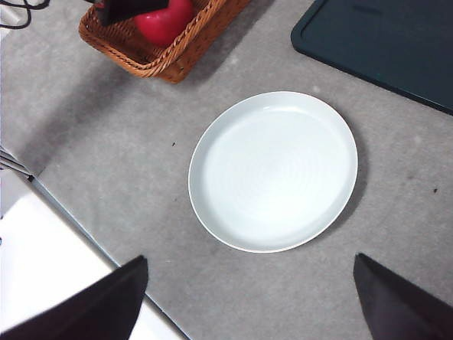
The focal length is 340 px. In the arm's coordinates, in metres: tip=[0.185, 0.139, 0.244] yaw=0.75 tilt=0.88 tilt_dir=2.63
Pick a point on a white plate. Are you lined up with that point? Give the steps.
White plate: pixel (272, 171)
Spot straight below the gripper: (335, 319)
Gap right in the image ≈ -0.051 m
Gap up in the image ≈ 0.151 m
Image right, in the arm's axes = (cos(yaw), sin(yaw)) = (cos(0.75), sin(0.75)) = (0.732, 0.682)
Image up, in the arm's axes = (-sin(yaw), cos(yaw)) = (-0.682, 0.732)
Move = gap right · image right + gap up · image up = -0.051 · (0.732, 0.682) + 0.151 · (-0.682, 0.732) = (-0.140, 0.076) m
New position = tip + move = (0.185, 0.139) + (-0.140, 0.076) = (0.045, 0.215) m
Distance to move = √((-0.140)² + 0.076²) = 0.159 m
Lined up (within 0.02 m)? 0.159 ≥ 0.02, so no
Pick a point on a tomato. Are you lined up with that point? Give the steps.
Tomato: pixel (161, 26)
Spot straight below the gripper: (335, 319)
Gap right in the image ≈ -0.177 m
Gap up in the image ≈ 0.352 m
Image right, in the arm's axes = (cos(yaw), sin(yaw)) = (cos(0.75), sin(0.75)) = (0.732, 0.682)
Image up, in the arm's axes = (-sin(yaw), cos(yaw)) = (-0.682, 0.732)
Move = gap right · image right + gap up · image up = -0.177 · (0.732, 0.682) + 0.352 · (-0.682, 0.732) = (-0.370, 0.137) m
New position = tip + move = (0.185, 0.139) + (-0.370, 0.137) = (-0.185, 0.276) m
Distance to move = √((-0.370)² + 0.137²) = 0.395 m
Lined up (within 0.02 m)? 0.395 ≥ 0.02, so no
